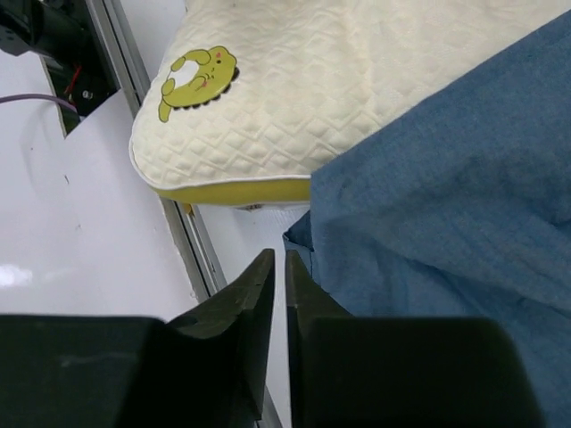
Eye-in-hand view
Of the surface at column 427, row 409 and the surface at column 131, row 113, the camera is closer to the surface at column 427, row 409.
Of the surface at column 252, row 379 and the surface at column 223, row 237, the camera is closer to the surface at column 252, row 379.
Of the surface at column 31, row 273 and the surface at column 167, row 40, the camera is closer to the surface at column 167, row 40.
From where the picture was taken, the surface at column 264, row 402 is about 9 cm away.
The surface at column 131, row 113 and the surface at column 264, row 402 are 44 cm apart.
